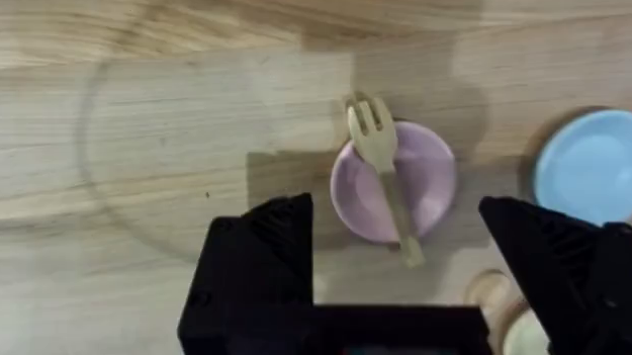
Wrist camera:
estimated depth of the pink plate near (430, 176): 0.233 meters
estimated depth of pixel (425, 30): 0.214 meters
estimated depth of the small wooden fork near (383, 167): 0.221 meters
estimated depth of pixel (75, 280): 0.254 meters
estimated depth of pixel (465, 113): 0.229 meters
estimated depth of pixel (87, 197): 0.237 meters
